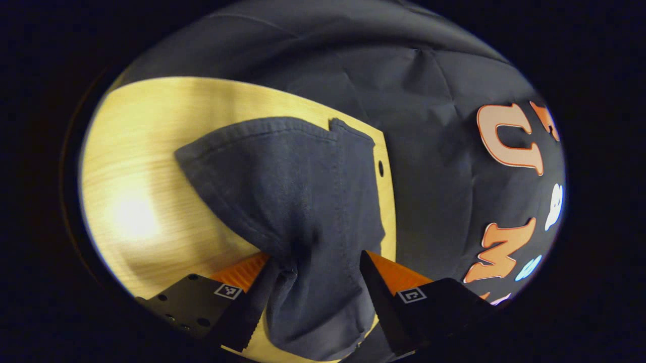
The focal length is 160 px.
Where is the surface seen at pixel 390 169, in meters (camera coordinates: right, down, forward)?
(0.293, -0.083, 0.660)

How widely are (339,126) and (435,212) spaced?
0.556m

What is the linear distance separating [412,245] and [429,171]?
383 mm

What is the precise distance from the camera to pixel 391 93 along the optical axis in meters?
0.538

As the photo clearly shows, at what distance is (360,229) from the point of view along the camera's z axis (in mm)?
306

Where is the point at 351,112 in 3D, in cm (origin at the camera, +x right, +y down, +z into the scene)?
(12.9, -38.5, 66.0)

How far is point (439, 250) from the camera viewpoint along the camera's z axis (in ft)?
1.700

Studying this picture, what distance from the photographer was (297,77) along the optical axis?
22.30 inches

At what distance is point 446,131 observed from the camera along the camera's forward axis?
45.2 cm

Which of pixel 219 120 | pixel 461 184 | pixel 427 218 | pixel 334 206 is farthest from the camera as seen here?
pixel 427 218

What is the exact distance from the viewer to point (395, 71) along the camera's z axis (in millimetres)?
458

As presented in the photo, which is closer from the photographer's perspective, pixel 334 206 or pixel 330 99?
pixel 334 206

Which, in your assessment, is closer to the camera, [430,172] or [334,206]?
[334,206]

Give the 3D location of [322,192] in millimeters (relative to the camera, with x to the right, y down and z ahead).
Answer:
(-2, 10, 222)

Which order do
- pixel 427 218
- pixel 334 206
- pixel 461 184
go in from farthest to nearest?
pixel 427 218 > pixel 461 184 > pixel 334 206

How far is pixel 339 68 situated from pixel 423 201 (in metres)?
0.740

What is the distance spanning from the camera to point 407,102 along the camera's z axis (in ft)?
1.718

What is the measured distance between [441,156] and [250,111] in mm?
639

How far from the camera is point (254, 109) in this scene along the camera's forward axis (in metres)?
0.141

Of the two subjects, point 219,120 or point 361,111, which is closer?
point 219,120

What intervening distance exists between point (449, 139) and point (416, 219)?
399mm

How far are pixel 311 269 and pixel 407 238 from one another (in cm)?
61.6

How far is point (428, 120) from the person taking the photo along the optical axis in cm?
49.8
